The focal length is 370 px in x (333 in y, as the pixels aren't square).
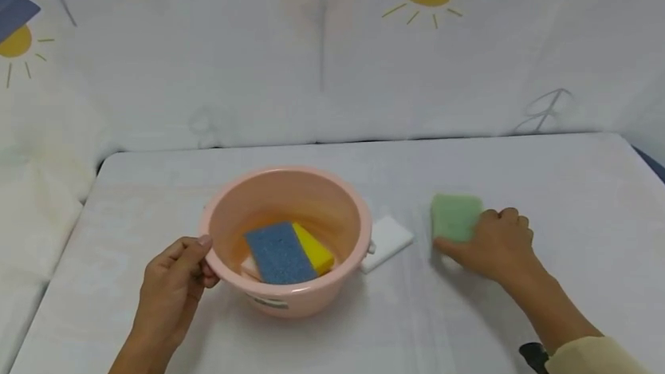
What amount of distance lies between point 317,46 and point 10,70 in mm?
432

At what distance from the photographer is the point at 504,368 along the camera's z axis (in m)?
0.460

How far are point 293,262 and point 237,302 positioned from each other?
0.119 metres

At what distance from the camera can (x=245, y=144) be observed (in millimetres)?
734

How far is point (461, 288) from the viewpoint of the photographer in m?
0.531

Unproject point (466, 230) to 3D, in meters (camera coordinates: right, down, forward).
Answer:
(0.189, 0.070, 0.540)

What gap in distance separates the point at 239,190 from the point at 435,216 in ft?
0.984

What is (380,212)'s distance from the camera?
1.962 ft

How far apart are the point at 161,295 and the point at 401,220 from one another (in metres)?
0.401

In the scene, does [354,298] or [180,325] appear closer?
[180,325]

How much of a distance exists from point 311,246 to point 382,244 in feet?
0.393

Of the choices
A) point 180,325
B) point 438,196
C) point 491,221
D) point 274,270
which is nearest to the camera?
point 180,325

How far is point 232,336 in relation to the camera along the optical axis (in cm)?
46.4

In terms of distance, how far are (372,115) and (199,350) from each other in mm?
527

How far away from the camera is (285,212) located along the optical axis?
0.514m

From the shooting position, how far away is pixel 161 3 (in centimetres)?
51.5

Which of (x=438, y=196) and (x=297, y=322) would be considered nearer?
(x=297, y=322)

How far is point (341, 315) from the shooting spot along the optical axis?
498mm

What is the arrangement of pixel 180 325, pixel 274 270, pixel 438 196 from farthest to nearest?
pixel 438 196
pixel 274 270
pixel 180 325

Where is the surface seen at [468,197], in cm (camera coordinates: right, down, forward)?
(20.8, 1.9, 59.2)

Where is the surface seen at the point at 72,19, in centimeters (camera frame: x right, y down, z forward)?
(-37.6, -27.1, 51.5)

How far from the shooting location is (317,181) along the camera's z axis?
51.2 cm
